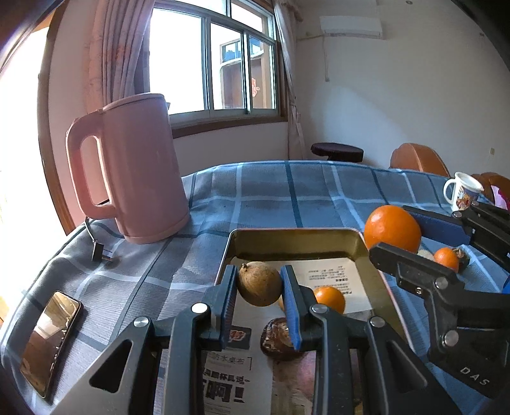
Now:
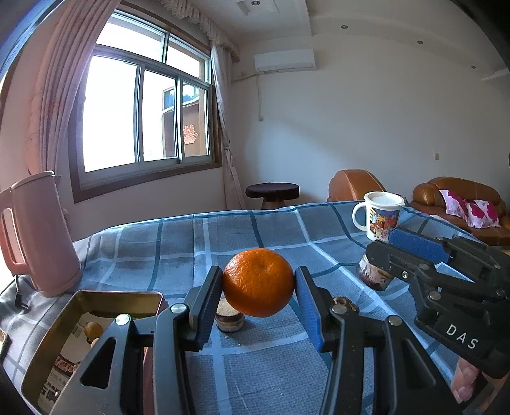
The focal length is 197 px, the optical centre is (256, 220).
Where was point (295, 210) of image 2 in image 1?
[403, 173]
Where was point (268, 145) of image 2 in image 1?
[334, 105]
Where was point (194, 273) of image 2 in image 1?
[340, 216]
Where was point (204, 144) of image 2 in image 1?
[269, 98]
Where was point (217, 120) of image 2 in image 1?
[284, 76]
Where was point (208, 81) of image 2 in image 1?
[273, 38]
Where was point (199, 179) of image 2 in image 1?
[266, 131]
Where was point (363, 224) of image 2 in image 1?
[450, 198]
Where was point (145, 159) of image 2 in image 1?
[215, 107]
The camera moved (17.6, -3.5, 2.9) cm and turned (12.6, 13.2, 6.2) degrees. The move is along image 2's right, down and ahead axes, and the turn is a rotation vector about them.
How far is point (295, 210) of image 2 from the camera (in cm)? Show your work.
Same point in image 1: (403, 173)
Lens distortion: too large to triangulate
Depth ≈ 45.7 cm
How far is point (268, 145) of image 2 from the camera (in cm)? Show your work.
Same point in image 1: (334, 105)
Lens distortion: too large to triangulate
Depth ≈ 248.3 cm
